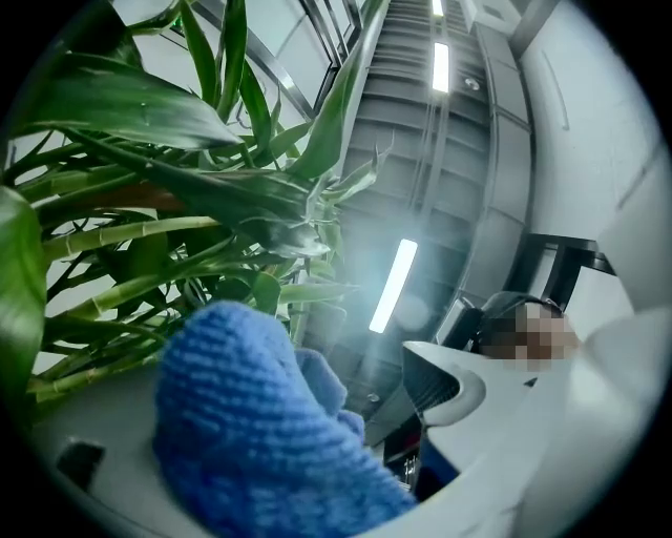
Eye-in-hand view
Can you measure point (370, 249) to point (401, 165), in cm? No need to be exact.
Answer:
119 centimeters
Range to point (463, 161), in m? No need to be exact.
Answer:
1.51 meters
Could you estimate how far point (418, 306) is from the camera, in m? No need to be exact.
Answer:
2.08 meters
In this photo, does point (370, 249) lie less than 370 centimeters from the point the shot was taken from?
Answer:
yes
